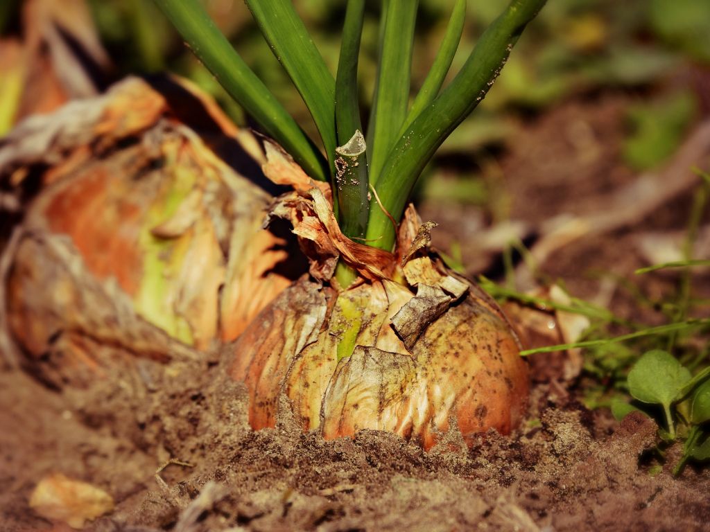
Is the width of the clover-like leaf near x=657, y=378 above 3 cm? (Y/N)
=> N
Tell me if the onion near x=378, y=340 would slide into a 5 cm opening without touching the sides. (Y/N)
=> N
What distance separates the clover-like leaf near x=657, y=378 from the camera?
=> 26.0 cm
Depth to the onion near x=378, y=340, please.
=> 25.8 cm
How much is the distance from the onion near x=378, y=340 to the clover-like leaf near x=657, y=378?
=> 7.2 cm
